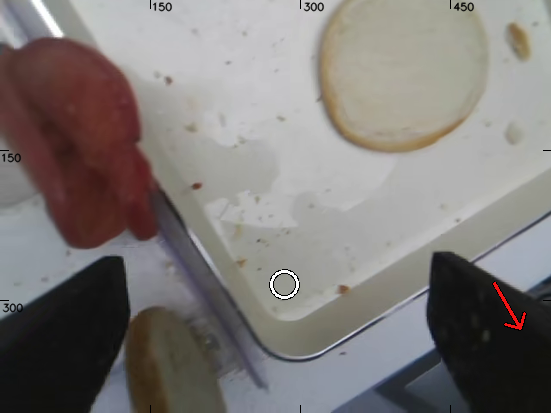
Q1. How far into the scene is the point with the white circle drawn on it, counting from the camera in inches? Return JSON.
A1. {"value_in": 9}

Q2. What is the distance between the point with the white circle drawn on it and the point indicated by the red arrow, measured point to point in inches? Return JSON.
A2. {"value_in": 7}

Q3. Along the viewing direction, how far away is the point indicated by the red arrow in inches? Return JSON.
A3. {"value_in": 3}

